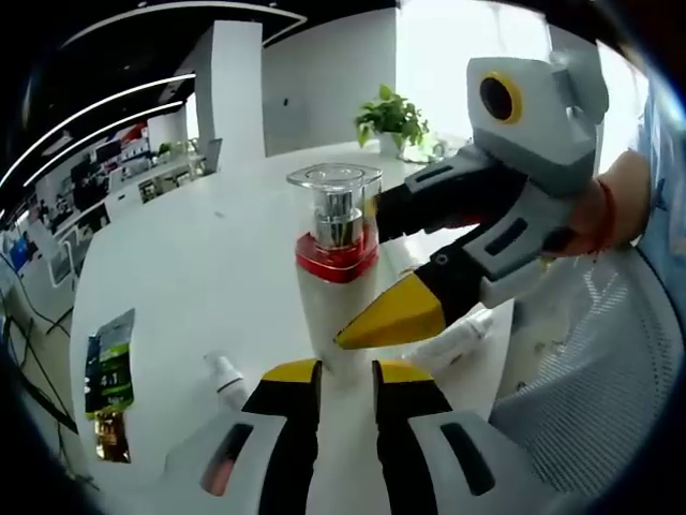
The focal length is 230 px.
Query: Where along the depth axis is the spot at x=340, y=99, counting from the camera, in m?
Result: 2.351 m
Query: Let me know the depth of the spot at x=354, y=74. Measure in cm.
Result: 209.1 cm
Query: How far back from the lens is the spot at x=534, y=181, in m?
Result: 0.082 m
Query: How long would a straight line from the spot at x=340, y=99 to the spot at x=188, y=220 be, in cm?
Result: 268.5 cm
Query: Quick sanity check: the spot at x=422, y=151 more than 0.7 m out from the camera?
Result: yes
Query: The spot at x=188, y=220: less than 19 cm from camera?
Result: no
